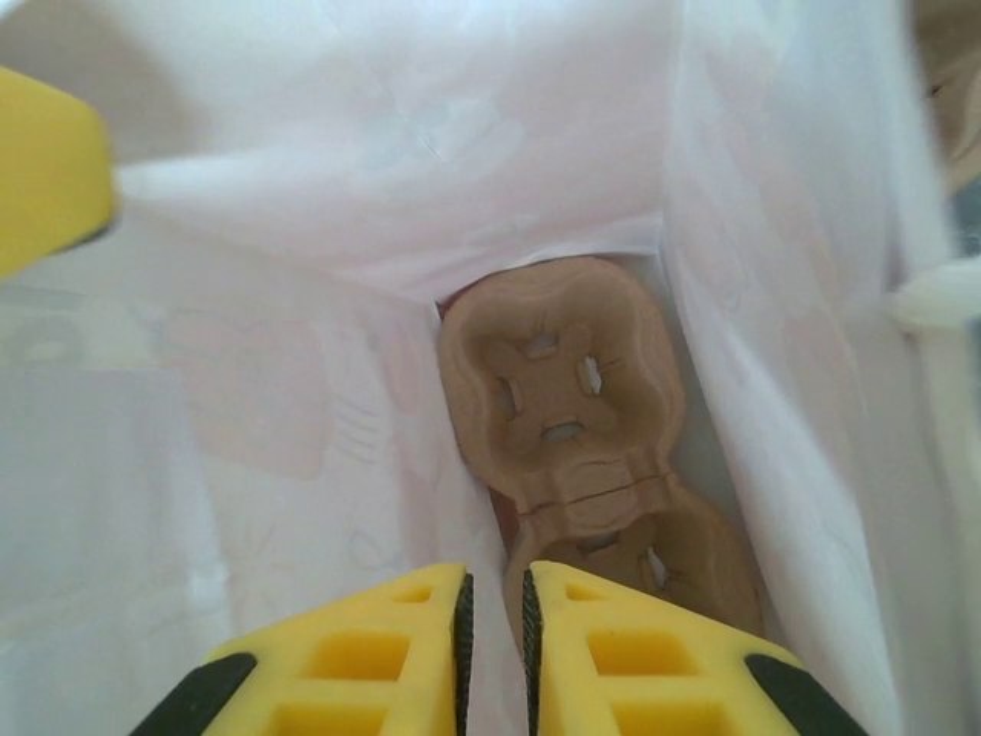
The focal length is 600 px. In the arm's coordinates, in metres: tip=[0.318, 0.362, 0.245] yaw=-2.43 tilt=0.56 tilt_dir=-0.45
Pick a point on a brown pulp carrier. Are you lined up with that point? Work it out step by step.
Brown pulp carrier: pixel (561, 382)
Where the gripper would land: (596, 466)
Offset right in the image ~ -0.019 m
Offset up in the image ~ 0.038 m
Image right, in the arm's axes = (cos(yaw), sin(yaw)) = (cos(-2.43), sin(-2.43)) = (-0.757, -0.653)
Image up, in the arm's axes = (-sin(yaw), cos(yaw)) = (0.653, -0.757)
Move = offset right * image right + offset up * image up = -0.019 * (-0.757, -0.653) + 0.038 * (0.653, -0.757) = (0.039, -0.016) m
Goal = tip + move = (0.318, 0.362) + (0.039, -0.016) = (0.357, 0.346) m
Length of the move = sqrt(0.039**2 + (-0.016)**2) = 0.042 m
Lined up (within 0.02 m)? 0.042 >= 0.02, so no
